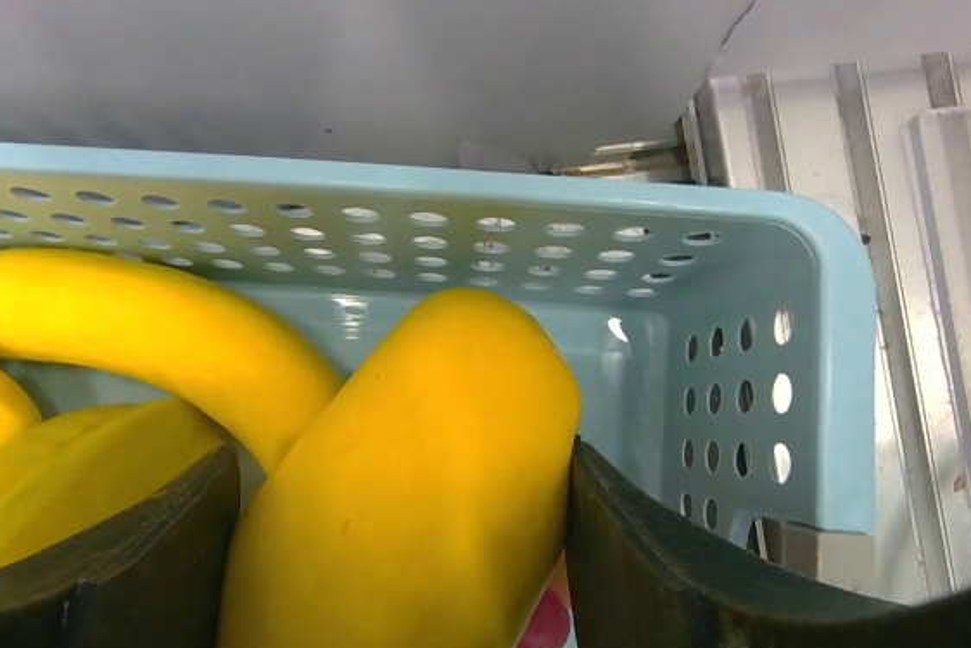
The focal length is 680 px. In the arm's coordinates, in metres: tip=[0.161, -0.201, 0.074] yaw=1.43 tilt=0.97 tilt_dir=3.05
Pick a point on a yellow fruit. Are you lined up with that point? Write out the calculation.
Yellow fruit: at (396, 476)
Where the gripper would land, going straight down: (405, 463)
Gap right in the image ~ 0.002 m
Gap up in the image ~ -0.001 m
Image right, in the arm's axes = (cos(yaw), sin(yaw)) = (cos(1.43), sin(1.43)) = (0.140, 0.990)
Image up, in the arm's axes = (-sin(yaw), cos(yaw)) = (-0.990, 0.140)
Move = gap right * image right + gap up * image up = 0.002 * (0.140, 0.990) + (-0.001) * (-0.990, 0.140) = (0.001, 0.002) m
New position = tip + move = (0.161, -0.201) + (0.001, 0.002) = (0.162, -0.199) m
Length of the move = sqrt(0.001**2 + 0.002**2) = 0.002 m
Lined up (within 0.02 m)? 0.002 < 0.02, so yes
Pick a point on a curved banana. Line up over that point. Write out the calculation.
Curved banana: at (102, 325)
Where the gripper would land, going straight down: (405, 463)
Gap right in the image ~ -0.085 m
Gap up in the image ~ 0.036 m
Image right, in the arm's axes = (cos(yaw), sin(yaw)) = (cos(1.43), sin(1.43)) = (0.140, 0.990)
Image up, in the arm's axes = (-sin(yaw), cos(yaw)) = (-0.990, 0.140)
Move = gap right * image right + gap up * image up = -0.085 * (0.140, 0.990) + 0.036 * (-0.990, 0.140) = (-0.048, -0.079) m
New position = tip + move = (0.161, -0.201) + (-0.048, -0.079) = (0.113, -0.280) m
Length of the move = sqrt((-0.048)**2 + (-0.079)**2) = 0.092 m
Lined up to begin with (within 0.02 m)? 0.092 >= 0.02, so no
